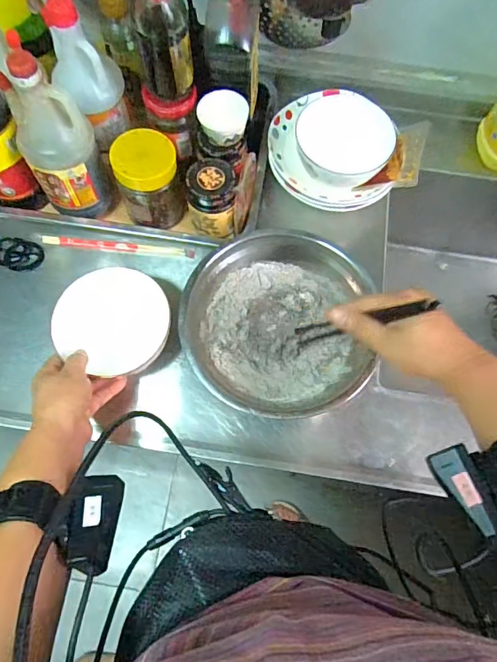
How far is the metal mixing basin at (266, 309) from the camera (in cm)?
56.4
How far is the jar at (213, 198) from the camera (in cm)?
61.0
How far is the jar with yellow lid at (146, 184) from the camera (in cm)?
60.3
